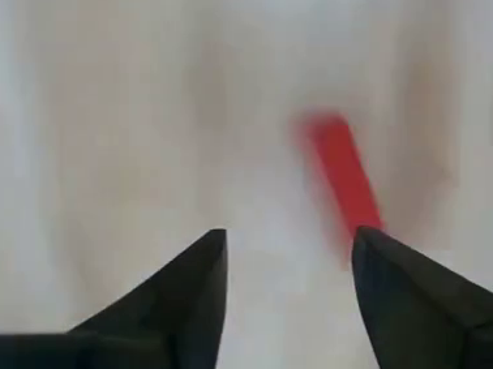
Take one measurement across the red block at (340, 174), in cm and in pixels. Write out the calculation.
Actual size ~ 1.7 cm
Endpoints: (326, 180), (361, 167)
Size in the image = sqrt((361 - 326)**2 + (180 - 167)**2) = 37 px
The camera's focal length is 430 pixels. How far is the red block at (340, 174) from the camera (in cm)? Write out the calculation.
Depth = focal length * actual size / size in the image = 430 * 1.7 / 37 = 19.8 cm
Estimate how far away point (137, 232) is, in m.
0.204
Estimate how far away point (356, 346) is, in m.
0.243
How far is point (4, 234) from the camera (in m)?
0.199
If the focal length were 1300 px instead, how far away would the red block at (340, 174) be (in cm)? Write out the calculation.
Depth = focal length * actual size / size in the image = 1300 * 1.7 / 37 = 59.7 cm
